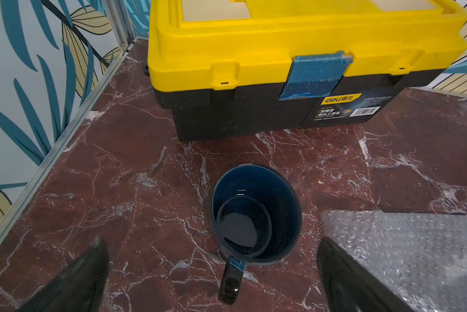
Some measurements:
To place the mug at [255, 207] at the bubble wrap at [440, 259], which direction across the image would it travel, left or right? right
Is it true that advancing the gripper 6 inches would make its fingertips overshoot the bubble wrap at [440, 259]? yes
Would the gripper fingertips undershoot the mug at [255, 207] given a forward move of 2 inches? yes
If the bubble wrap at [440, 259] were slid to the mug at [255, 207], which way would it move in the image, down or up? up
